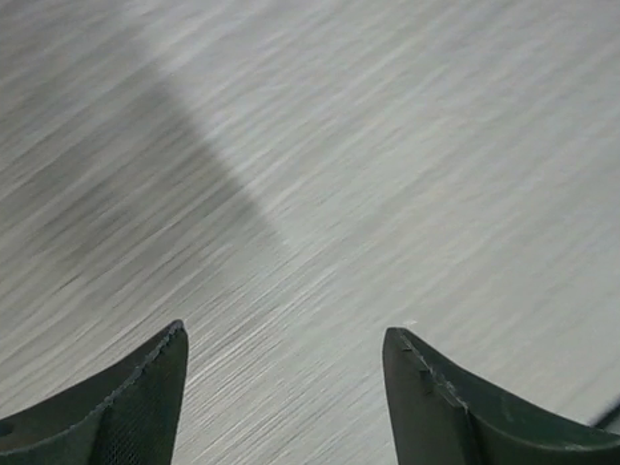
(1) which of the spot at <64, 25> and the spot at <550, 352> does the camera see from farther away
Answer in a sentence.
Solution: Ranking the spot at <64, 25> and the spot at <550, 352> by depth, the farther comes out as the spot at <550, 352>.
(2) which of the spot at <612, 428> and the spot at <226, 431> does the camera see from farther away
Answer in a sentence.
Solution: Ranking the spot at <612, 428> and the spot at <226, 431> by depth, the farther comes out as the spot at <612, 428>.
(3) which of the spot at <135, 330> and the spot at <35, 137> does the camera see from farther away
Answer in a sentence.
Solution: Ranking the spot at <135, 330> and the spot at <35, 137> by depth, the farther comes out as the spot at <135, 330>.
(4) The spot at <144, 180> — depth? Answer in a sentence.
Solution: From the viewpoint of this photo, the spot at <144, 180> is 17.5 cm away.
